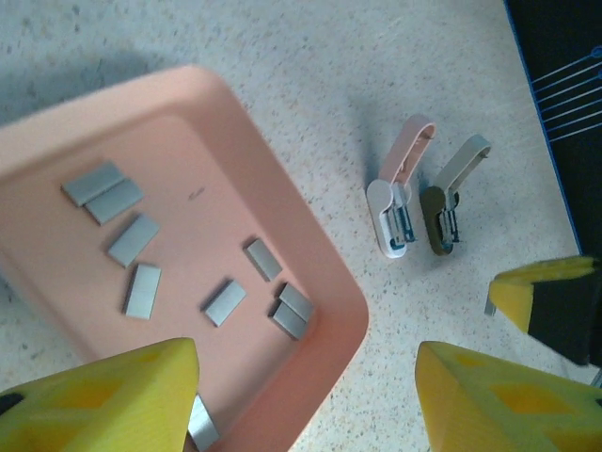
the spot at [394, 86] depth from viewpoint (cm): 37
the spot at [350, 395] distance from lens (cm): 26
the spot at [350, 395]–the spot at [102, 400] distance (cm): 22
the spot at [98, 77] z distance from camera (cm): 20
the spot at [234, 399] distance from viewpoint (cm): 20
